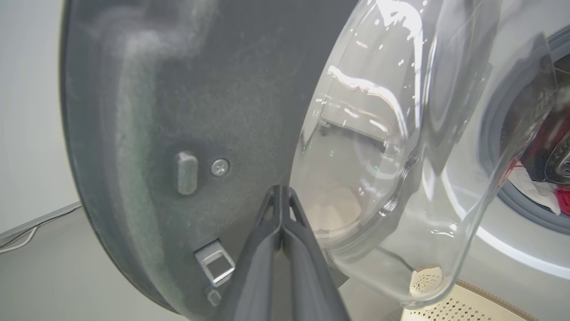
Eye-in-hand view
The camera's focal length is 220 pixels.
Could you tell me how far apart the spot at pixel (517,303) and the spot at pixel (510,277) really are? [centimetres] No need to be exact. Answer: 5 cm
Work out how far the spot at pixel (510,277) is from the camera's viewpoint. [centimetres] No need to be exact. Answer: 40 cm
Tell me the distance between the camera and the spot at pixel (525,254). [centimetres] No need to be exact. Answer: 38 cm
Estimate how far from the lens the spot at pixel (517,303) is. [centimetres] No need to be exact. Answer: 39 cm
